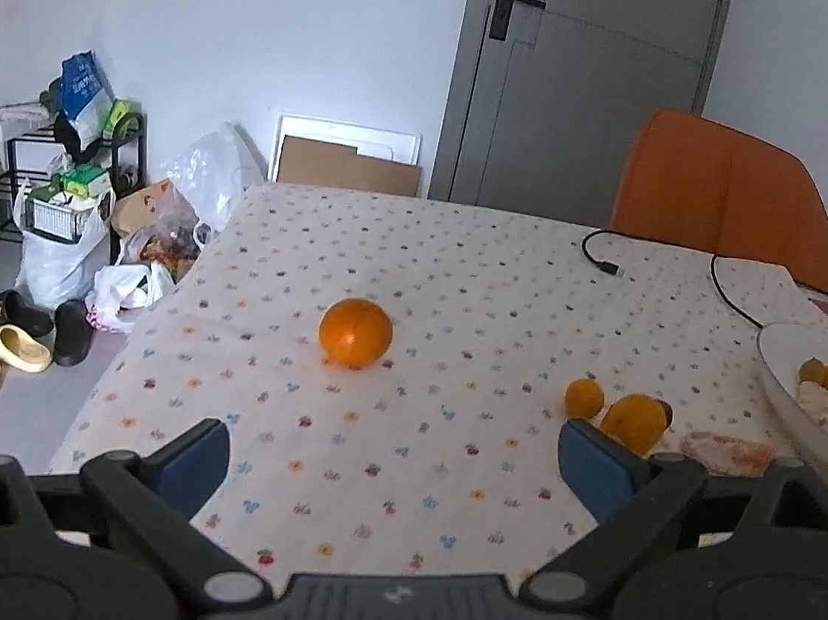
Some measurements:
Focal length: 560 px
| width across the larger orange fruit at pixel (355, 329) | 4.2 centimeters |
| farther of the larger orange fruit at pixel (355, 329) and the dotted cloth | the larger orange fruit |
